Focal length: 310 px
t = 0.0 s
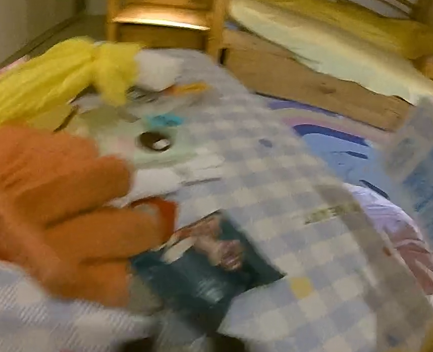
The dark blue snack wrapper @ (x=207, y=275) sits 13 centimeters from the camera.
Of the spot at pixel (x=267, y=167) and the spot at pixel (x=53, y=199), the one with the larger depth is the spot at pixel (x=267, y=167).
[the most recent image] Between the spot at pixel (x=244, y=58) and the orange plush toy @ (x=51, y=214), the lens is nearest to the orange plush toy @ (x=51, y=214).
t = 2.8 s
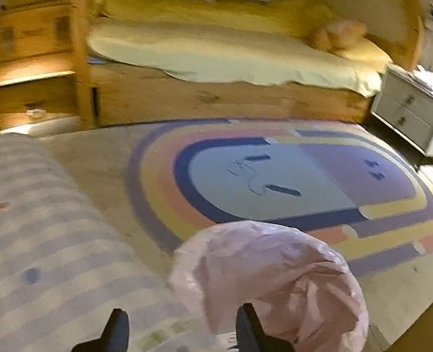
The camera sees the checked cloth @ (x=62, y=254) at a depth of 20 centimeters.
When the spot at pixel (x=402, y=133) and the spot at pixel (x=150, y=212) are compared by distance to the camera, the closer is the spot at pixel (x=150, y=212).
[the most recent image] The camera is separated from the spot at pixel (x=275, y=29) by 222 centimeters.
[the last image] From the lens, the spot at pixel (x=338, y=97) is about 159 centimeters away.
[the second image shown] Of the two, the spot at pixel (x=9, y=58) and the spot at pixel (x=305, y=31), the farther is the spot at pixel (x=305, y=31).
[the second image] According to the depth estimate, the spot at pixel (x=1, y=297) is 16 centimeters from the camera.
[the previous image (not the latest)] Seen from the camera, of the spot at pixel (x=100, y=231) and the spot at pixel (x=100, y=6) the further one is the spot at pixel (x=100, y=6).
